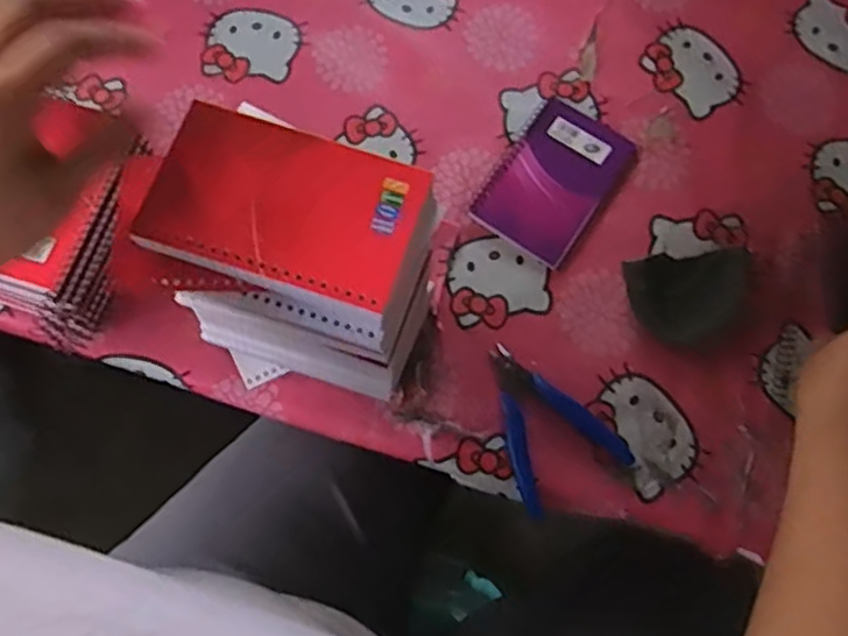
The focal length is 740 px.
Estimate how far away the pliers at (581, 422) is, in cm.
53.4
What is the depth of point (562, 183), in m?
0.586
